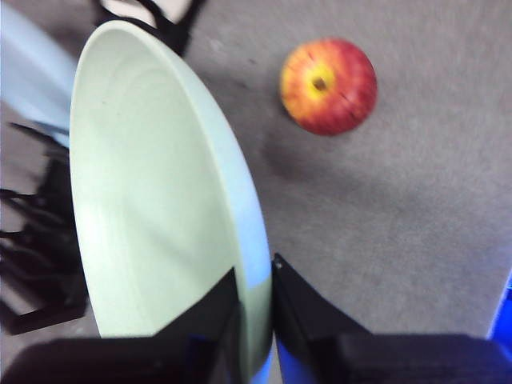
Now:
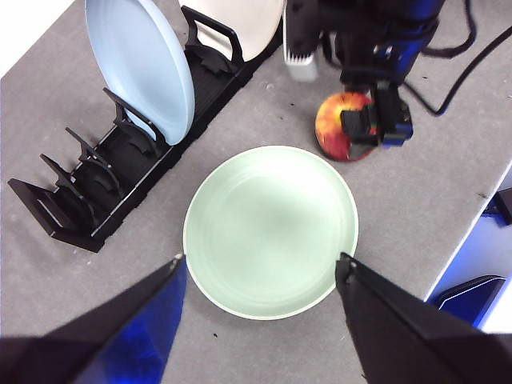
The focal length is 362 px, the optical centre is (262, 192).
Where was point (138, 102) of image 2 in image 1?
[62, 121]
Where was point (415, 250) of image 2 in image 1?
[474, 228]
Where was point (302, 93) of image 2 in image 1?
[260, 41]
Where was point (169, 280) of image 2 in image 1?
on the gripper
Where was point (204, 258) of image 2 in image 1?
hidden
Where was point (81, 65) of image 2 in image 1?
out of view
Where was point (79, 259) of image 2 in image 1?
[69, 328]
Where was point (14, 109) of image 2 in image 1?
out of view
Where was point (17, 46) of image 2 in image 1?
out of view
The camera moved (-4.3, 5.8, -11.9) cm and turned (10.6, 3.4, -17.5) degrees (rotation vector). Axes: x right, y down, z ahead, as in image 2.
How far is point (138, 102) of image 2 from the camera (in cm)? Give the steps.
Match in image 1: (62, 121)
Lens distortion: small
Without the rotation = (62, 121) rotated by (-10.6, -3.4, 17.5) degrees = (62, 127)
Shift in x = 62 − 138 = -76 px
Pixels from centre = 62 − 262 = -200 px
Depth = (focal length × move right − pixels from centre × move ahead) / shift = (362 × (-4.3) − (-200) × (-11.9)) / (-76) = (-1556.6 − 2380) / (-76) = -3936.6 / (-76) = 51.8 cm
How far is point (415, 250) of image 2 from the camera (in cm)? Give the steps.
Match in image 1: (474, 228)
Lens distortion: small
Without the rotation = (474, 228) rotated by (-10.6, -3.4, 17.5) degrees = (425, 356)
Shift in y = 356 − 250 = 106 px
Pixels from centre = 356 − 192 = 164 px
Depth = (focal length × move down − pixels from centre × move ahead) / shift = (362 × 5.8 − 164 × (-11.9)) / 106 = (2099.6 − (-1951.6)) / 106 = 4051.2 / 106 = 38.2 cm
